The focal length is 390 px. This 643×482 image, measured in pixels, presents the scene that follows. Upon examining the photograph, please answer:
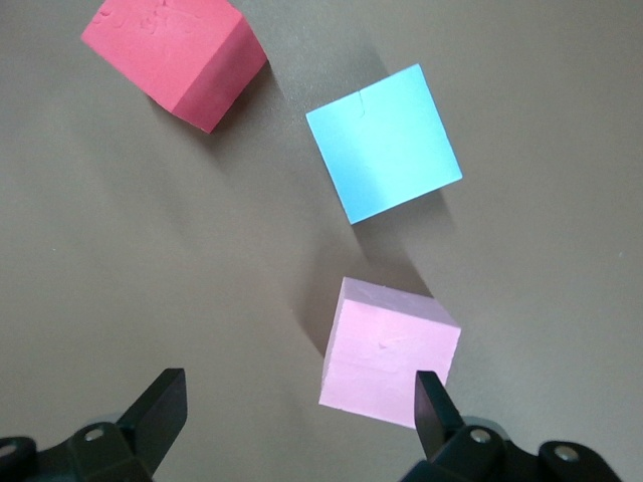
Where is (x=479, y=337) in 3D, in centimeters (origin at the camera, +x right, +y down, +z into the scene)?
(10.4, 6.2, 25.9)

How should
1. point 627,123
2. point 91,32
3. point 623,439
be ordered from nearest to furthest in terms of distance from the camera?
point 91,32 → point 627,123 → point 623,439

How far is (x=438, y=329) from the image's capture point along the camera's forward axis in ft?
0.66

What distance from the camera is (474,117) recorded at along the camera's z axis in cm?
24.4

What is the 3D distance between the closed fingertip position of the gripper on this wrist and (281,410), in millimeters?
122

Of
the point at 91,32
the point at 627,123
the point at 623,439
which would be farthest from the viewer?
the point at 623,439

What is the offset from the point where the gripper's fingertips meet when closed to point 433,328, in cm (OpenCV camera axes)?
(6.6, -1.9, 3.6)

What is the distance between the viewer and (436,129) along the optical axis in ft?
0.62

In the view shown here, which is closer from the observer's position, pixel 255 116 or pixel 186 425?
pixel 255 116

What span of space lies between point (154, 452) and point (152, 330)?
0.16 metres

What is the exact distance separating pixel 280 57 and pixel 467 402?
0.26 metres

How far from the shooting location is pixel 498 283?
0.25m

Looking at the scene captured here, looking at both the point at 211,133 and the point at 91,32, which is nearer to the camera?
the point at 91,32

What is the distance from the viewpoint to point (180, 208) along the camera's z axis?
0.855 feet

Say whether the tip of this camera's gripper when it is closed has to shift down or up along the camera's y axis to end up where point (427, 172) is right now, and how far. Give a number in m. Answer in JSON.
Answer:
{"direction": "up", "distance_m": 0.098}

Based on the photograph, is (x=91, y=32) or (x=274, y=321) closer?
(x=91, y=32)

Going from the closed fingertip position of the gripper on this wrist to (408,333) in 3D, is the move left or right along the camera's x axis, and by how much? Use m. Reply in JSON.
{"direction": "right", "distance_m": 0.054}

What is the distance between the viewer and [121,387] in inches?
10.90

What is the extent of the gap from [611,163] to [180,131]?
0.908 feet

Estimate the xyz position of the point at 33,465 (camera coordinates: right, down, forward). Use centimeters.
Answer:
(-7.4, 5.6, 9.8)

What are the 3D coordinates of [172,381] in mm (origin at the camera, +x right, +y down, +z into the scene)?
(-54, 48, 138)

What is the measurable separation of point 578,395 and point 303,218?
8.62 inches

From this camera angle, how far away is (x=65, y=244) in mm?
268

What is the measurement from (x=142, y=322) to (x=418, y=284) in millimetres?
192

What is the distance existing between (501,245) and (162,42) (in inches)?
9.01

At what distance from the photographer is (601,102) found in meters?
0.24

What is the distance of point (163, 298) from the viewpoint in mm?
268
